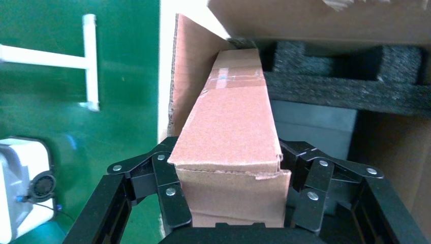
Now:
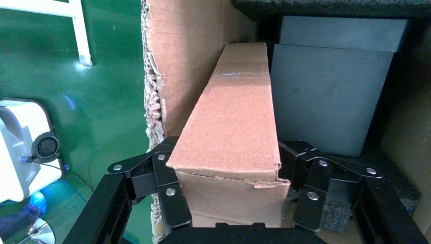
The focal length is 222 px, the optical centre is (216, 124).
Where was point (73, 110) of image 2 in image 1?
[75, 150]
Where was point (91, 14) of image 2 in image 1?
[103, 67]
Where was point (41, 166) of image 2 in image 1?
[34, 206]
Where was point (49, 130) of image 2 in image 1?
[48, 169]
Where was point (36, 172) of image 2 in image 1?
[28, 212]
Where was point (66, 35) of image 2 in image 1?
[78, 83]
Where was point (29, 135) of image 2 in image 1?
[28, 174]
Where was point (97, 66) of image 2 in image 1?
[103, 111]
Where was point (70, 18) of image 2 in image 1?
[84, 70]
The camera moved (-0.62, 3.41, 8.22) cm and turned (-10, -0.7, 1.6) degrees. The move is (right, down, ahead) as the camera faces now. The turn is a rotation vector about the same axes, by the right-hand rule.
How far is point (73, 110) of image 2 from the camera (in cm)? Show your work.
Match in image 1: (75, 150)
Lens distortion: small
Without the rotation = (75, 150) rotated by (10, 0.7, -1.6) degrees = (80, 115)
Parallax in x = 80 − 73 = 7 px, too small to triangulate
Depth by eye ≈ 153.6 cm
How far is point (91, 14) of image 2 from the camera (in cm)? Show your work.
Match in image 1: (103, 67)
Lens distortion: small
Without the rotation = (103, 67) rotated by (10, 0.7, -1.6) degrees = (97, 27)
Parallax in y = 27 − 14 = 13 px
Pixels from centre = 27 − 124 = -97 px
Depth = (focal length × move down − pixels from centre × move ahead) ÷ parallax = (222 × 3.41 − (-97) × 8.22) ÷ 13 = (757.02 − (-797.34)) ÷ 13 = 1554.36 ÷ 13 = 119.6 cm
